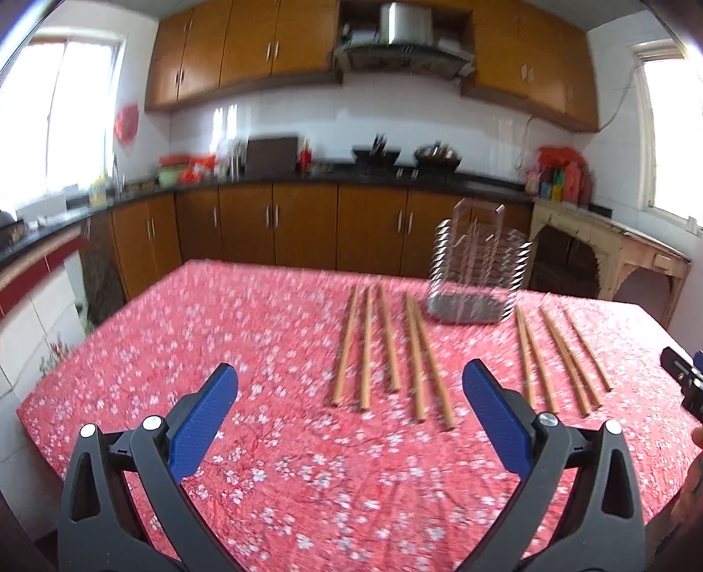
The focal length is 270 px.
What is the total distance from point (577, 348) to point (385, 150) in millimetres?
1432

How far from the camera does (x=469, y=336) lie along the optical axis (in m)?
0.346

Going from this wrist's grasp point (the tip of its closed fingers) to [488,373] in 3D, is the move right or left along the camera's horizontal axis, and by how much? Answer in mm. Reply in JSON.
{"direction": "right", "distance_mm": 54}

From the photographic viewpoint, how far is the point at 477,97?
145.1 cm

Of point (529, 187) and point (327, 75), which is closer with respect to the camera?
point (327, 75)

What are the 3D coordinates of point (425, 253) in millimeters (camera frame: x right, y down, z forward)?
(431, -189, 1512)

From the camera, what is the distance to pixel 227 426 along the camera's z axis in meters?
0.200

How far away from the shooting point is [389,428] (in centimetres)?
21.4

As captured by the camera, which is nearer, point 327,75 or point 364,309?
point 364,309

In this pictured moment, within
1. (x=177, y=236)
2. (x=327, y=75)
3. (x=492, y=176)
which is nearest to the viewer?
(x=327, y=75)

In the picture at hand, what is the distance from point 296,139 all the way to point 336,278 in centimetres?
170.4

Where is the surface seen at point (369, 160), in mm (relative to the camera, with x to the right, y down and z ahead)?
(113, -757, 1511)

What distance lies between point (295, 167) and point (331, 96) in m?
0.625

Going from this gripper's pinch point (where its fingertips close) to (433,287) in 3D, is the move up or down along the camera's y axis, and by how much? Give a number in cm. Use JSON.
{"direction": "up", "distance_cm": 3.2}

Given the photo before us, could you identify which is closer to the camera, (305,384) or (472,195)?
(305,384)

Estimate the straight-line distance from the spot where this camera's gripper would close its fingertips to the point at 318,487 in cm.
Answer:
11.9

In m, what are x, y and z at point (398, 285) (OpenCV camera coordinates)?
(0.086, -0.001, 0.484)

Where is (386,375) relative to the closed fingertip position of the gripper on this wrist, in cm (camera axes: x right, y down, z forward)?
(3.9, 6.1, 14.8)

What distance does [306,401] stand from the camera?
0.240 metres

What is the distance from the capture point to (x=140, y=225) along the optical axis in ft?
4.013

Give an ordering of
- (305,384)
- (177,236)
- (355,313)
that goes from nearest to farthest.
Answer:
(305,384)
(355,313)
(177,236)

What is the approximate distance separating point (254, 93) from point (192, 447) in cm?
236.6

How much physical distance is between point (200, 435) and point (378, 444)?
0.168m

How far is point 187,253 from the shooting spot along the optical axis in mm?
1674

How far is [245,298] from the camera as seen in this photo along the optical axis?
1.360ft

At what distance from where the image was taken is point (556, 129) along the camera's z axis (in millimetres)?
1491

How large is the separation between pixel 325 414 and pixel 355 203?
133.5cm
